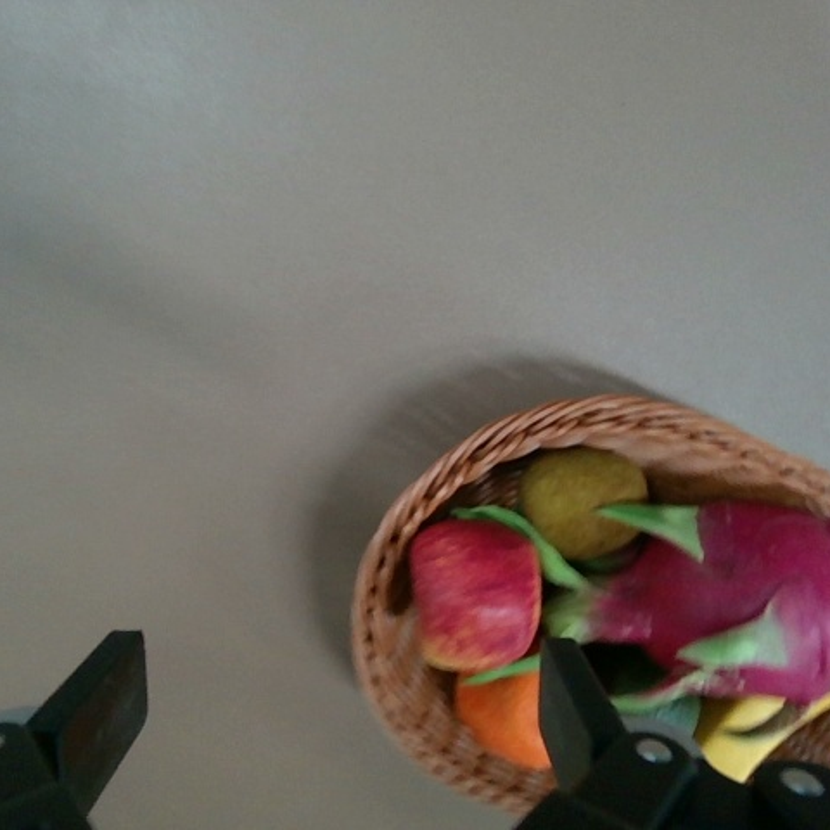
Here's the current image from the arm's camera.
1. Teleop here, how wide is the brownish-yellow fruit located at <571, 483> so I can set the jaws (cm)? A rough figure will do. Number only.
6
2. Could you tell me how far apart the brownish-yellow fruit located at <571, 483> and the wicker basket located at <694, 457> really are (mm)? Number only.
66
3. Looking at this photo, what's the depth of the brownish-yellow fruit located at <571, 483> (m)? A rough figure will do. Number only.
0.33
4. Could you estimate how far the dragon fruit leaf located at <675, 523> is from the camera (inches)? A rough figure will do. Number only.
13
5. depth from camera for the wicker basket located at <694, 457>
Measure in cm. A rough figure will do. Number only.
34
